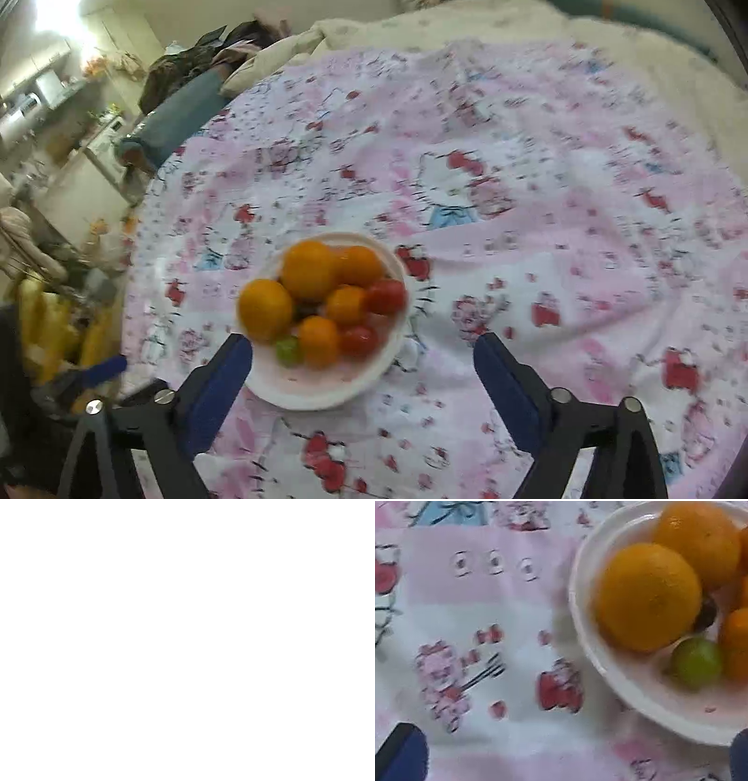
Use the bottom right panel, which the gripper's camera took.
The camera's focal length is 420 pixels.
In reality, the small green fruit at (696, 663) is 0.04 m wide.
